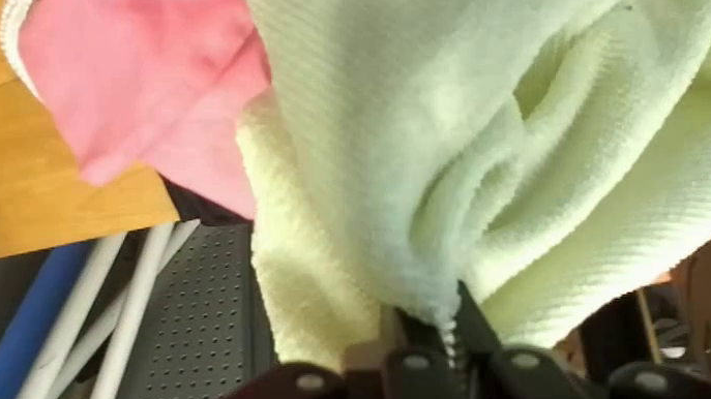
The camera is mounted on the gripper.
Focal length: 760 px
| the spot at pixel 674,248 range from camera | 6.5 inches |
| the pale yellow-green cloth at 473,56 range from camera | 5.9 inches |
| the spot at pixel 8,177 range from camera | 21.1 inches |
